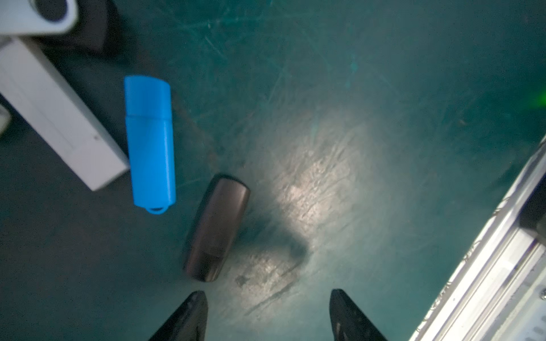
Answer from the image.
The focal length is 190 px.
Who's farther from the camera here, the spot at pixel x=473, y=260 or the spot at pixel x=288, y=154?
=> The spot at pixel x=473, y=260 is deeper.
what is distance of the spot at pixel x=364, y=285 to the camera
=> 126 millimeters.
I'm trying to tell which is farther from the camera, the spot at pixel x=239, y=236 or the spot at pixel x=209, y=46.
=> Farther: the spot at pixel x=239, y=236
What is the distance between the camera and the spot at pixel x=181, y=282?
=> Maybe 105 millimeters.
